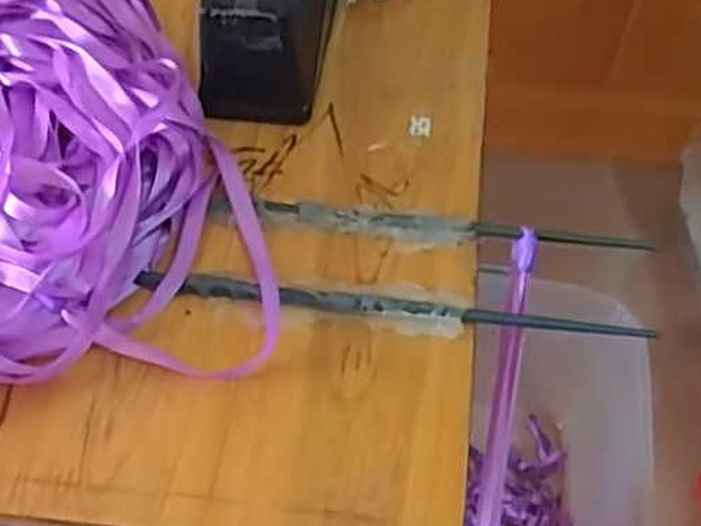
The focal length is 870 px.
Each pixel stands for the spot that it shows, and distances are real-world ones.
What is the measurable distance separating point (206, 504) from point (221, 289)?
10.2cm

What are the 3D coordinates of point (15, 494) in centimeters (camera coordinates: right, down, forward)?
(-14.1, 9.8, 35.3)

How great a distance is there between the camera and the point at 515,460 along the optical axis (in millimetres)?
1101

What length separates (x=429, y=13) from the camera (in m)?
0.517

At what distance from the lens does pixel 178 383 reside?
0.384 meters

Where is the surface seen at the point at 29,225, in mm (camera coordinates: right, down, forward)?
(-150, -16, 402)

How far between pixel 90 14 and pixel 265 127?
0.124 metres

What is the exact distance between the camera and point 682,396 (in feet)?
4.286

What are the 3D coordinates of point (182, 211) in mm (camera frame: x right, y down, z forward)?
(-82, -23, 421)

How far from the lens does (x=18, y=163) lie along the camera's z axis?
41.7cm

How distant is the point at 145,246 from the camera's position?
0.409 m

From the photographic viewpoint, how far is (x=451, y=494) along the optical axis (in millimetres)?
354

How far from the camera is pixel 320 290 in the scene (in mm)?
409

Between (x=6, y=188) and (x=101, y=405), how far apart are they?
11.3 centimetres

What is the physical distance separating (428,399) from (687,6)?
961mm

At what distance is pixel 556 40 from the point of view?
1.209 m
